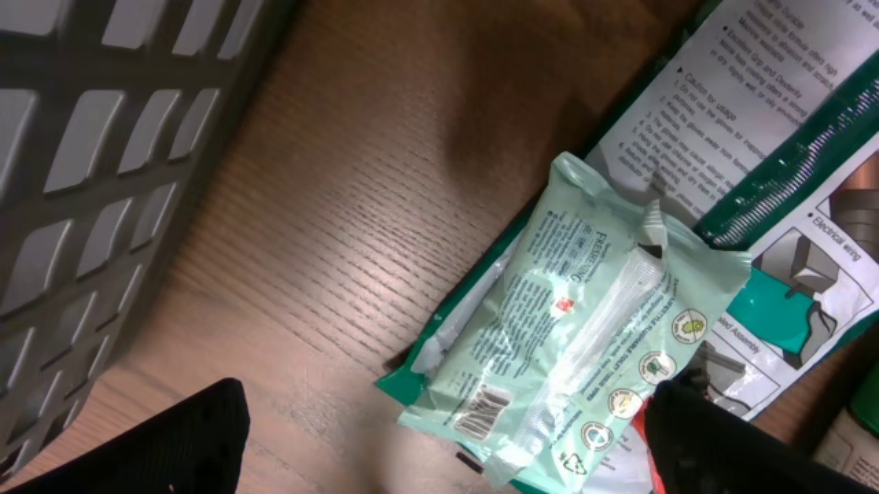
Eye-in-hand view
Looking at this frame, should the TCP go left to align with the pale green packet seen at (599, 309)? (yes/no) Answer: no
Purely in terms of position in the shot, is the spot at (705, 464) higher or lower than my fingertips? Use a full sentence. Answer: The spot at (705, 464) is lower in the shot.
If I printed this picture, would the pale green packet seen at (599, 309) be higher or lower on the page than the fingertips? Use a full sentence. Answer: The pale green packet seen at (599, 309) is higher in the picture.
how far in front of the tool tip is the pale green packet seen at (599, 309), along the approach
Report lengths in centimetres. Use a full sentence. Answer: Ignoring sideways offset, the pale green packet seen at (599, 309) is ahead of the fingertips along the tool axis by 6 cm.
